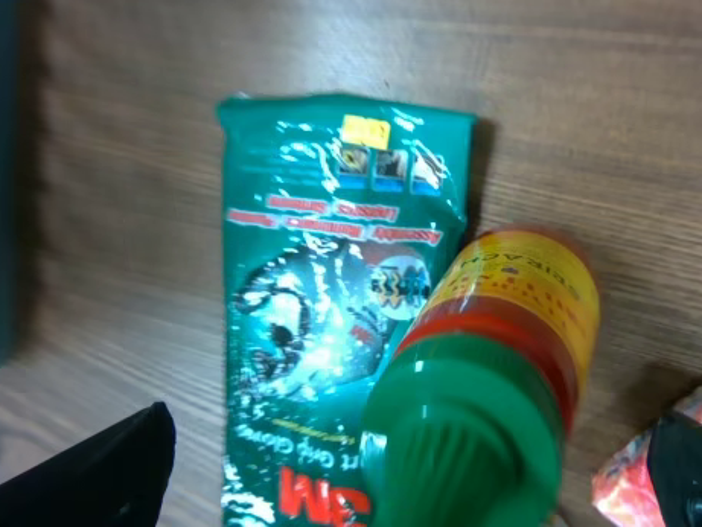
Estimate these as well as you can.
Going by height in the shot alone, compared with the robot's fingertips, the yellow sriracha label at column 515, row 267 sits higher.
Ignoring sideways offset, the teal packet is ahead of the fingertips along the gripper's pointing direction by 16 centimetres.
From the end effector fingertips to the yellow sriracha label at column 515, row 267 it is 8 centimetres.
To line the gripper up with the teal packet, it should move 3 centimetres to the left and 1 centimetre up.
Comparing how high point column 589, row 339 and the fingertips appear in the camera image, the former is higher.
